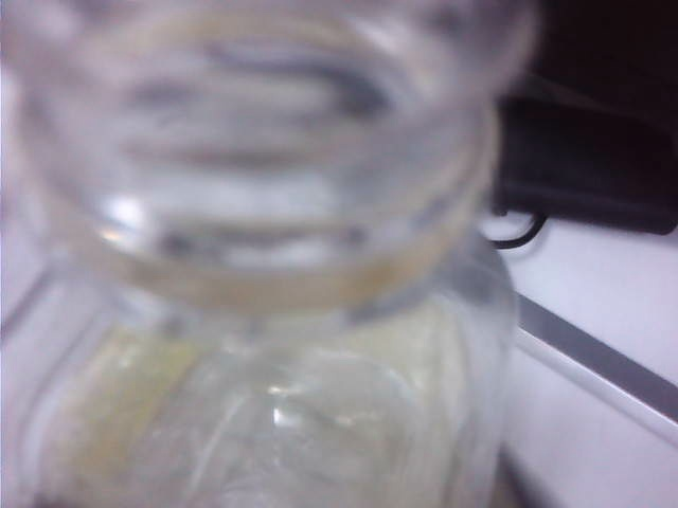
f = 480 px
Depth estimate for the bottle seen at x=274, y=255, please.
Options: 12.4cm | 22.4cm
22.4cm
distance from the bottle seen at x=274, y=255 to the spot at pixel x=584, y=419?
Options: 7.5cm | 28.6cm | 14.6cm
14.6cm
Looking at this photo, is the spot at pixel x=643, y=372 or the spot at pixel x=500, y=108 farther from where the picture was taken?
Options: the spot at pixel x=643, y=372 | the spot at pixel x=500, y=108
the spot at pixel x=500, y=108
